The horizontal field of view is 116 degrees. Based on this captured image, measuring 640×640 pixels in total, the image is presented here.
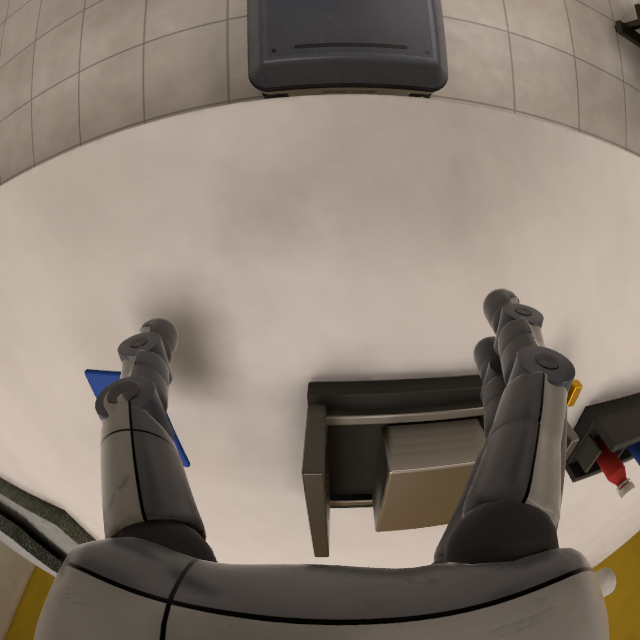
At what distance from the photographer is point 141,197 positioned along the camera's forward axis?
7.42 inches

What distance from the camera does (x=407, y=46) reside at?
48.2cm

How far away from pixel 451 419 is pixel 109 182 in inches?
13.24

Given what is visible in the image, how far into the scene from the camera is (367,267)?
0.687 ft

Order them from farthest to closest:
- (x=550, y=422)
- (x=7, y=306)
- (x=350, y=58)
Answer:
1. (x=350, y=58)
2. (x=7, y=306)
3. (x=550, y=422)

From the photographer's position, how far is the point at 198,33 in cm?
64.0

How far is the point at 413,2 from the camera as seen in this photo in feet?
1.39

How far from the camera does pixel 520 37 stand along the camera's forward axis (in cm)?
58.4

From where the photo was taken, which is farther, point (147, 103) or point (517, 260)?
point (147, 103)

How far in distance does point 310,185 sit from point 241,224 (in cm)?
5.2

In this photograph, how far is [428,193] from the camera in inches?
7.27

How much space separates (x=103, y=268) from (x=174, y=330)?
14.9 cm

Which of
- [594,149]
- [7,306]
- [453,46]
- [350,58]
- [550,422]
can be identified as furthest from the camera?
[453,46]

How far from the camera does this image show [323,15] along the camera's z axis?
0.46m

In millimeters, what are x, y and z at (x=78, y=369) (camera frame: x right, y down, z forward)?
(-257, 53, 264)

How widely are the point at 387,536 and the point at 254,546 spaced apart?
22.0 centimetres

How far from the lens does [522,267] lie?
0.666ft

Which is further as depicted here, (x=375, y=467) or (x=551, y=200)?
(x=375, y=467)

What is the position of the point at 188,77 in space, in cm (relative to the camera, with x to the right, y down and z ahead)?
(-40.7, -75.1, 71.3)

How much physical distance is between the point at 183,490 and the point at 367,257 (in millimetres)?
180

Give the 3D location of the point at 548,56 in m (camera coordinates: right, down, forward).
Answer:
(0.782, -0.901, 0.597)

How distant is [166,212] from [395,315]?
0.18 metres
